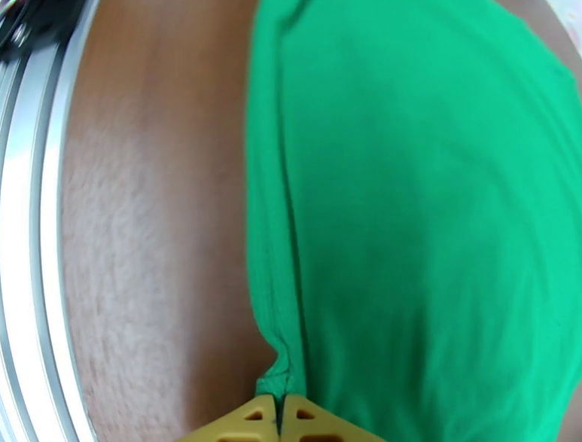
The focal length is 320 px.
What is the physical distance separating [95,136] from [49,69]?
5.9 centimetres

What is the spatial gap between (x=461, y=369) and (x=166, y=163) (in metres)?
0.164

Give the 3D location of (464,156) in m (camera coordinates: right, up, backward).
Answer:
(0.088, 0.034, -0.140)

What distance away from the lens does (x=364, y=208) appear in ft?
0.414

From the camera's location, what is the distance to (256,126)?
4.77 inches

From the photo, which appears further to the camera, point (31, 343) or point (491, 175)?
point (491, 175)

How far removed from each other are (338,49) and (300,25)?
0.071ft

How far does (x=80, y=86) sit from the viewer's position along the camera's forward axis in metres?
0.111

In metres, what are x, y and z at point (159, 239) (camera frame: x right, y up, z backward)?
(-0.050, -0.006, -0.113)

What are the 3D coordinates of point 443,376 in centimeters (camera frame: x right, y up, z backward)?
(7.3, -7.2, -12.4)

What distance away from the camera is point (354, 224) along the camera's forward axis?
125 mm

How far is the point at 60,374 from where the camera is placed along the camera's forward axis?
9.5 centimetres

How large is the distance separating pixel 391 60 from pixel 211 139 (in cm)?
9.7

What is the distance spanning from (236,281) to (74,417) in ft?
0.335

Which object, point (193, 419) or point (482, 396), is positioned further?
point (482, 396)

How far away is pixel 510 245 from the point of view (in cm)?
14.1

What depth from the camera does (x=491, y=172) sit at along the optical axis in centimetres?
14.4

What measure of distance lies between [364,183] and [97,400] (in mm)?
147

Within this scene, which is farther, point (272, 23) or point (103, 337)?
point (272, 23)

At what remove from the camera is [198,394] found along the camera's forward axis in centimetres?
10.9

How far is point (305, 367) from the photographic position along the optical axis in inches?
4.45
